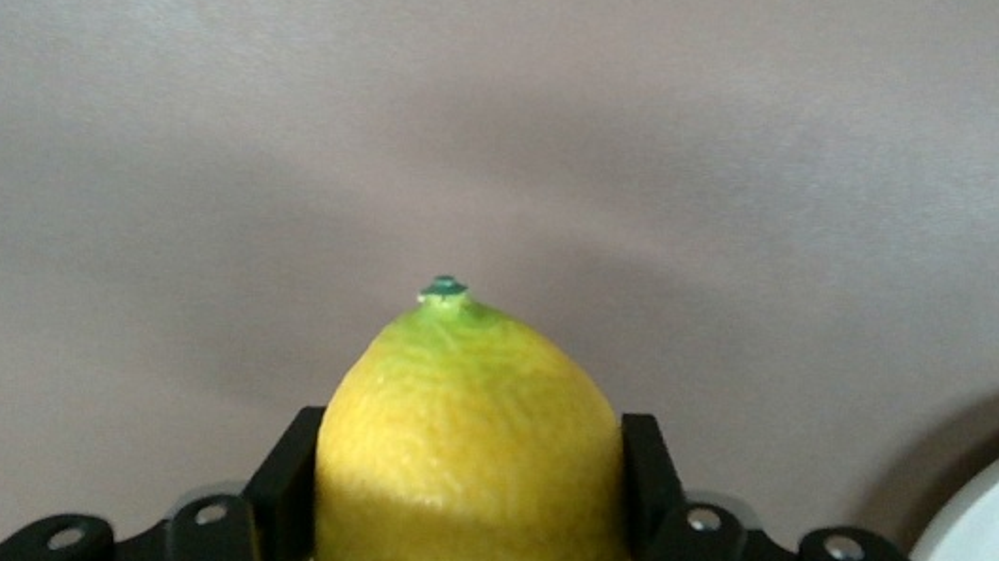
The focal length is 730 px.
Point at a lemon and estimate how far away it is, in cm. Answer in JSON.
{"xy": [469, 450], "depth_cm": 11.9}
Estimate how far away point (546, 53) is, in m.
0.252
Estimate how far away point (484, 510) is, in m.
0.114
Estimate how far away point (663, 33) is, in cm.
25.5
